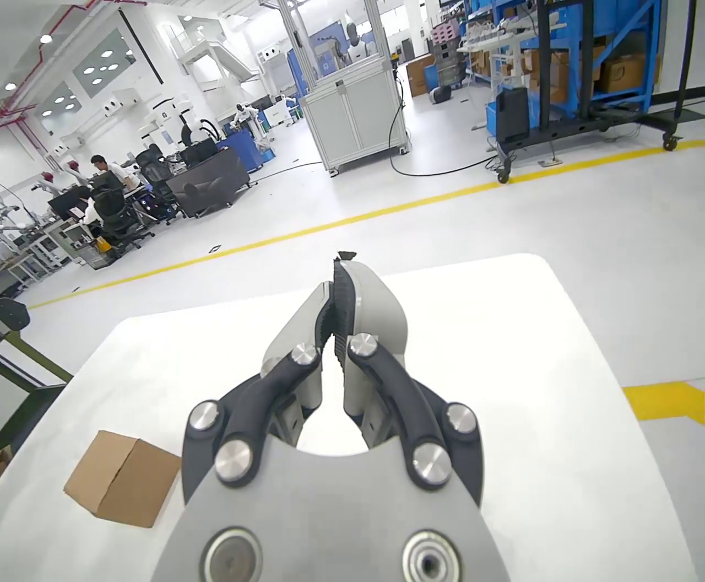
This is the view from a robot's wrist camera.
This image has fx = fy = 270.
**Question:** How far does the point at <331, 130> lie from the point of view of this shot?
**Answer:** 2716 millimetres

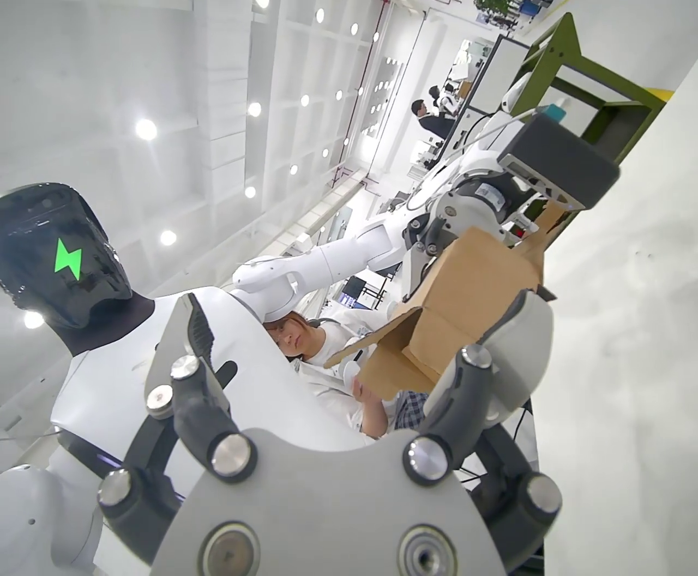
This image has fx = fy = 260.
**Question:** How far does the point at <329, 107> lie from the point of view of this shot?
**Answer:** 5754 millimetres

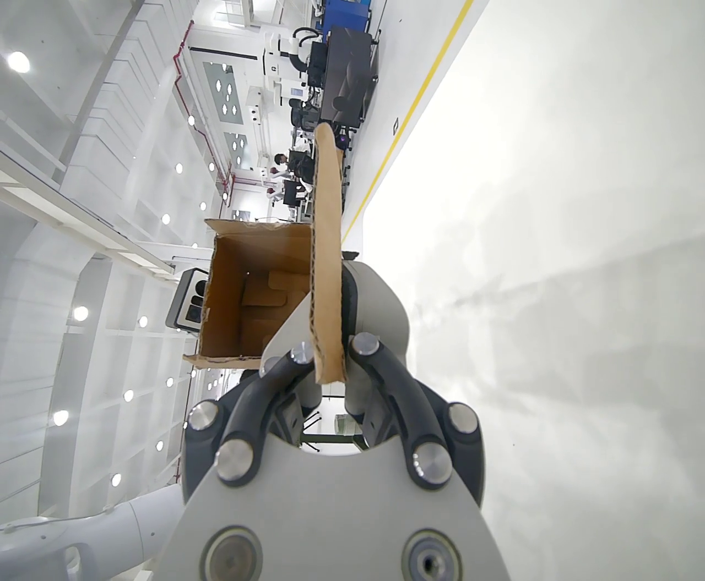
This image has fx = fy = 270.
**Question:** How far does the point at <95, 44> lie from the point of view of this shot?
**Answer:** 3199 millimetres

